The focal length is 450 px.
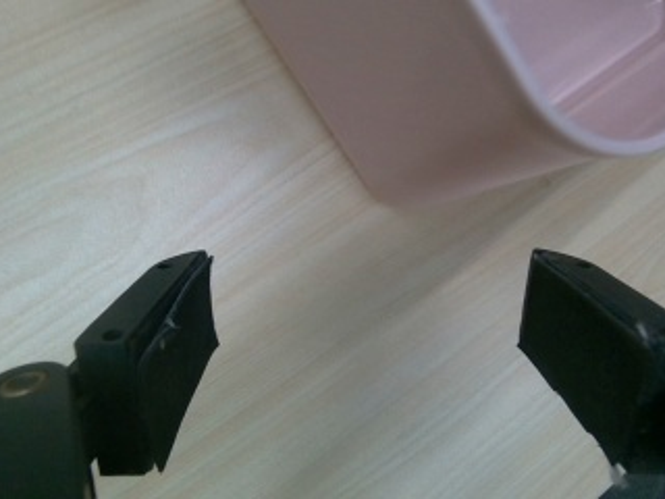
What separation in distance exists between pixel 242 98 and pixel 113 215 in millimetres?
76

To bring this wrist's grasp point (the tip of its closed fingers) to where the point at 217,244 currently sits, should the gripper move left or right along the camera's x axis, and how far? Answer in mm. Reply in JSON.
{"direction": "left", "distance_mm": 58}

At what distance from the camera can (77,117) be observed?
187 mm

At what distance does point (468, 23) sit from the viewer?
92mm

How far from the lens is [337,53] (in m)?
0.15

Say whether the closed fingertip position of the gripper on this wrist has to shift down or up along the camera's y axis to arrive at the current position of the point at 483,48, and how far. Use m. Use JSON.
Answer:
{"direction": "up", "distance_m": 0.049}

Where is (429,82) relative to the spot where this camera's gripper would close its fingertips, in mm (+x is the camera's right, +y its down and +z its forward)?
(17, -51, 3)

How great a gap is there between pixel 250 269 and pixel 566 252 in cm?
16.3

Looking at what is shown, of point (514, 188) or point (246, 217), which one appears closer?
point (246, 217)

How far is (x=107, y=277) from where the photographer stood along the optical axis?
18.7 centimetres

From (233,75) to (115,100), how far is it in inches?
2.04

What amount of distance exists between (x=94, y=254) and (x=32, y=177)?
0.04 m

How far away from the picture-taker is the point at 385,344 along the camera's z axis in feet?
0.70

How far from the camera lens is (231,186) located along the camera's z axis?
200 millimetres

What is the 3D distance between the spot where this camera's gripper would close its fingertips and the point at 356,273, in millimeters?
98

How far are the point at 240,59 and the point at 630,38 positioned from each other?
0.700 ft

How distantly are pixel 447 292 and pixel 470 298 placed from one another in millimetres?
13

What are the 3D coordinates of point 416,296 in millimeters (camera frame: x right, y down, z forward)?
(40, 23, 218)

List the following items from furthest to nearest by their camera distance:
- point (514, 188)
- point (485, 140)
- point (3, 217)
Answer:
1. point (514, 188)
2. point (3, 217)
3. point (485, 140)

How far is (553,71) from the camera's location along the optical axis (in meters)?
0.24

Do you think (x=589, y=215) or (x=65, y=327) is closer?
(x=65, y=327)

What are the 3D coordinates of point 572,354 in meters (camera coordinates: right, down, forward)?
(0.045, 0.020, 0.084)

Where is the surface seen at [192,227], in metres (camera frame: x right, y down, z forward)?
(-0.061, -0.009, 0.195)

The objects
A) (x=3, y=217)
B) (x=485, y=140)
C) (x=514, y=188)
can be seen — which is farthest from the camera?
(x=514, y=188)

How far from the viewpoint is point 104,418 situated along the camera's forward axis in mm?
65

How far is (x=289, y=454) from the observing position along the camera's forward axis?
202mm

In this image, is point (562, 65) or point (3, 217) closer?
point (3, 217)
